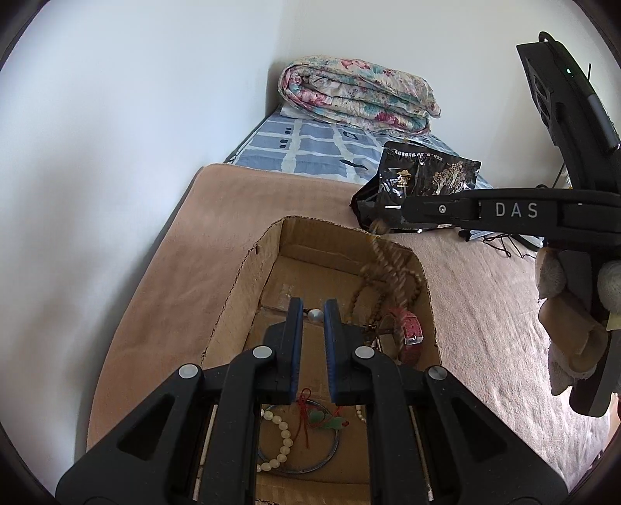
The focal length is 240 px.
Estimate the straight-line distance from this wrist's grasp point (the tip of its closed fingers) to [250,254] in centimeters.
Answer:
10.3

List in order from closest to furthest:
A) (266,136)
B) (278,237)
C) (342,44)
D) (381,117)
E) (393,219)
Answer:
1. (278,237)
2. (393,219)
3. (266,136)
4. (381,117)
5. (342,44)

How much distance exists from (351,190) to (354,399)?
42.8cm

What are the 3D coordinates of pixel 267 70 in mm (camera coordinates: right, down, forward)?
(-172, -678, 741)

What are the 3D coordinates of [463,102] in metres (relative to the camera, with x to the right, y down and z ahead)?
(1.052, -0.990, 1.190)

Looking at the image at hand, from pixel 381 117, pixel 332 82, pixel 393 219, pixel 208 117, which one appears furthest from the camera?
pixel 381 117

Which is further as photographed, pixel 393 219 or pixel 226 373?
pixel 393 219

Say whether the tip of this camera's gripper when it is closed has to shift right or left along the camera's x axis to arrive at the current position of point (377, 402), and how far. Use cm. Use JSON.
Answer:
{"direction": "right", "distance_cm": 1.9}

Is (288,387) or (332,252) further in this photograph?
(332,252)

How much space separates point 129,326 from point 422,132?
1236 millimetres

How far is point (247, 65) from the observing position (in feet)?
1.686

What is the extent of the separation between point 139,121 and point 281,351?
29.3 centimetres

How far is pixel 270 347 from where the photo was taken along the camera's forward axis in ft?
0.278

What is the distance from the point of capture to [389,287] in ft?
0.922

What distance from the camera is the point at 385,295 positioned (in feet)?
0.907

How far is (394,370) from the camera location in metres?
0.068

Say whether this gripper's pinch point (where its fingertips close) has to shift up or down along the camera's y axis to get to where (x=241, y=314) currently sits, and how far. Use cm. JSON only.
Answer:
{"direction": "down", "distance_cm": 2.6}

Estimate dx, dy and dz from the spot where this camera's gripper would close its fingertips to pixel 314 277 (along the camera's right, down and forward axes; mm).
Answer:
(4, 3, 150)

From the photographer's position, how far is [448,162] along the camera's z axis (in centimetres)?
33.0

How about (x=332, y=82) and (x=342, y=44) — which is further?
(x=342, y=44)

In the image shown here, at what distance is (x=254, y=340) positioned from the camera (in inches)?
8.34

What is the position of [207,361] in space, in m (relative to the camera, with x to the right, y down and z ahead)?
(-0.071, 0.079, 0.138)

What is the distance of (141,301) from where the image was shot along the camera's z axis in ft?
0.696

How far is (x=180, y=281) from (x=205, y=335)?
7.7 centimetres

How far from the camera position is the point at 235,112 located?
0.546 metres

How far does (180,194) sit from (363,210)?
305 mm

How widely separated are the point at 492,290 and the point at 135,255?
541 mm
